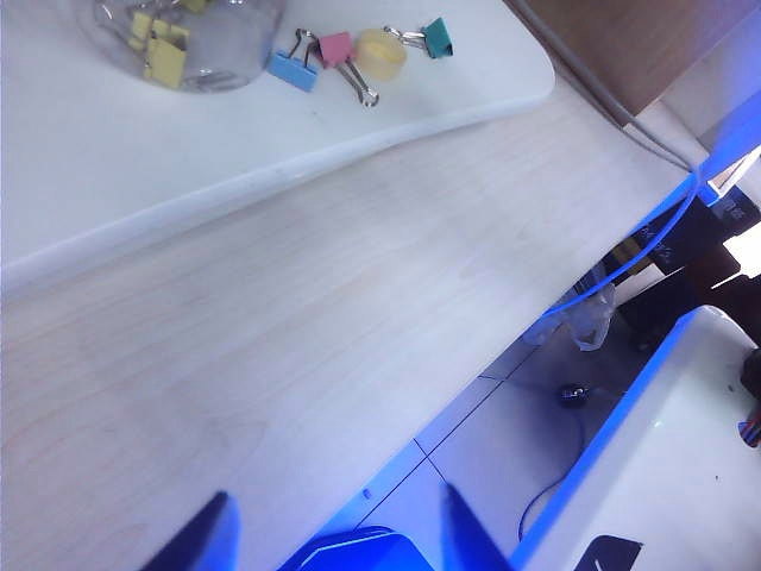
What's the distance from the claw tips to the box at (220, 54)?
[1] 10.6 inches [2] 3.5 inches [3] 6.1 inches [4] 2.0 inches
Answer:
1
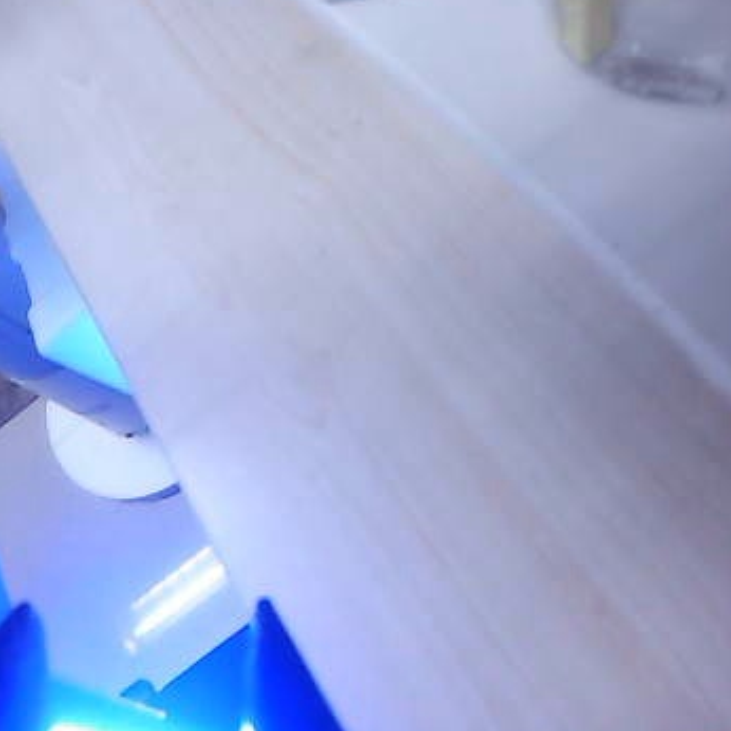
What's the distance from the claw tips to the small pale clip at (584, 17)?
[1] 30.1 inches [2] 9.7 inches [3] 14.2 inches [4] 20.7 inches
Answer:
2
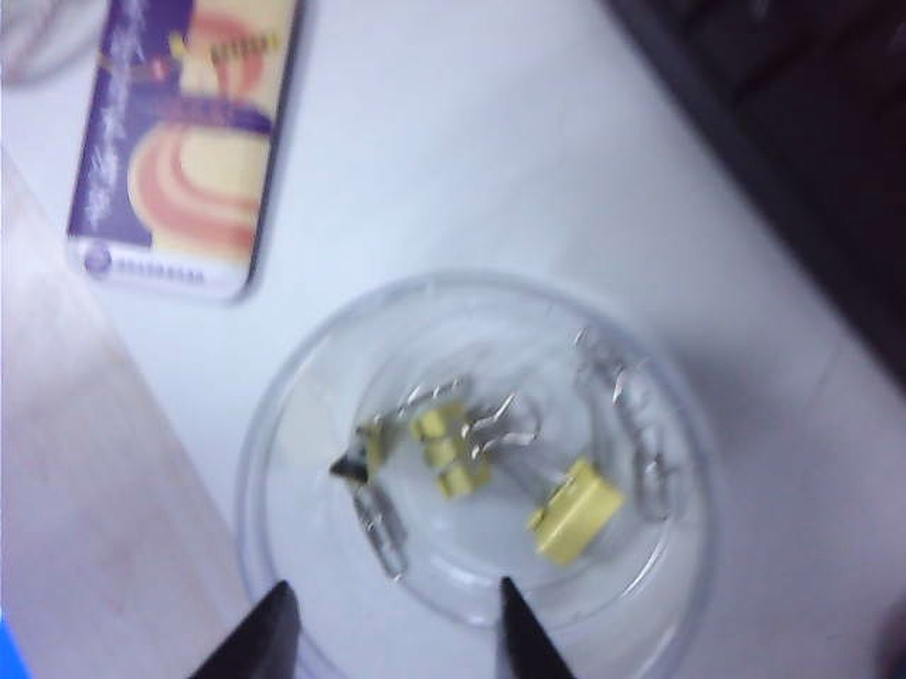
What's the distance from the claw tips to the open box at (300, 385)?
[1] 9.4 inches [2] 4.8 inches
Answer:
2
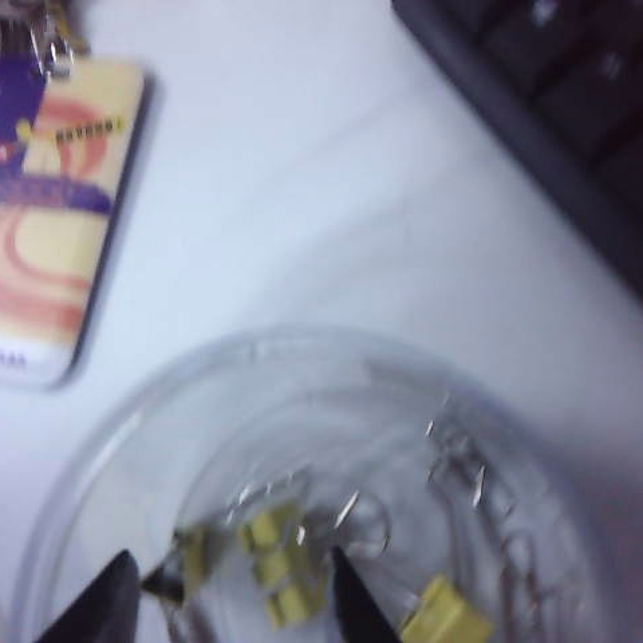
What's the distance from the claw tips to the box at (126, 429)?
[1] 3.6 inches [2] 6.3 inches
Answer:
1
